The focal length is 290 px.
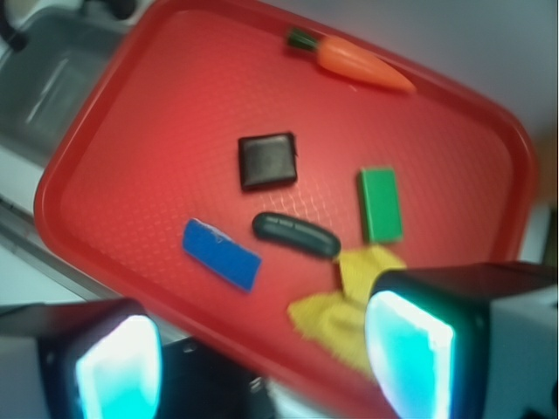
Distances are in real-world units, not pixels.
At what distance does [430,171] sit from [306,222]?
130mm

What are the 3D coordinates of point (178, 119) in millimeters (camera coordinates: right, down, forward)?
(-82, -89, 268)

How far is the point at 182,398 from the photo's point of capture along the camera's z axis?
208 millimetres

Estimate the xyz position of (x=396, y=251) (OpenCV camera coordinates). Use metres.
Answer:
(0.112, 0.033, 0.245)

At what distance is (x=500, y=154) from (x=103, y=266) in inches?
14.94

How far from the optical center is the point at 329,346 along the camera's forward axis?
22.1 centimetres

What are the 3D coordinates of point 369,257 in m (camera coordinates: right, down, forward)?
(0.083, 0.035, 0.229)

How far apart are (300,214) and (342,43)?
0.162 m

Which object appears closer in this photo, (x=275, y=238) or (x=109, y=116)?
(x=275, y=238)

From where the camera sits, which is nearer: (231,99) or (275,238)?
(275,238)

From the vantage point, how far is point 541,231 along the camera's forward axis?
246mm

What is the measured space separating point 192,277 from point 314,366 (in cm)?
12.4

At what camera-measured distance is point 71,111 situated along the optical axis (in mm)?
278

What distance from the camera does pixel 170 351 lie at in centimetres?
22.3

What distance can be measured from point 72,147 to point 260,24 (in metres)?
0.219

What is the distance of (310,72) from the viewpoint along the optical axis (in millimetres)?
275

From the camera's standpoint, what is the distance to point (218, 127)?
266mm

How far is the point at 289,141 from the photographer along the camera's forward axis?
0.236m

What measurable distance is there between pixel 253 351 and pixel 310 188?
143mm

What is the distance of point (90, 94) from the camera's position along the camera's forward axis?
0.265m
